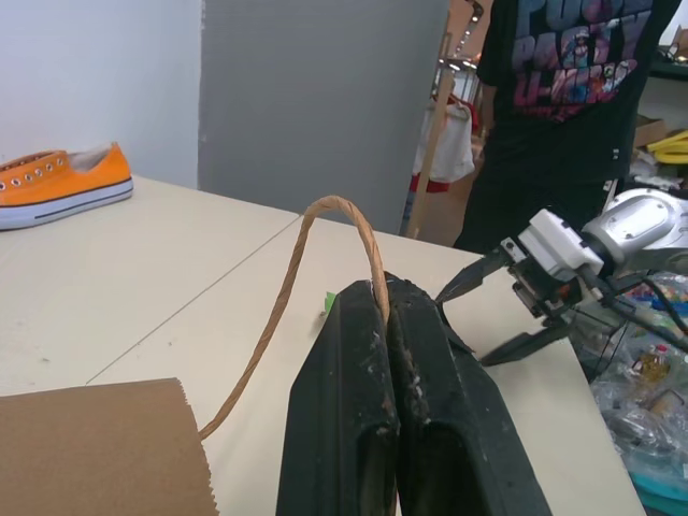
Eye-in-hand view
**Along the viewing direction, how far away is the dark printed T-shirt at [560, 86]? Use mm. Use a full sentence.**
The dark printed T-shirt at [560, 86] appears at a camera distance of 861 millimetres.

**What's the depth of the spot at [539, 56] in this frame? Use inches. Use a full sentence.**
In camera coordinates, the spot at [539, 56] has a depth of 33.6 inches.

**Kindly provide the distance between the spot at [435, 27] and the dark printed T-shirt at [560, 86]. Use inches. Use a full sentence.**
As the crow flies, the spot at [435, 27] to the dark printed T-shirt at [560, 86] is 12.2 inches.

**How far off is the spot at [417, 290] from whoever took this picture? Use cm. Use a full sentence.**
The z-distance from the camera to the spot at [417, 290] is 8.3 centimetres.

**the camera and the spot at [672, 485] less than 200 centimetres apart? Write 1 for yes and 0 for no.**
1

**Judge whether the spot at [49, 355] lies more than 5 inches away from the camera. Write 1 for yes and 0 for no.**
1

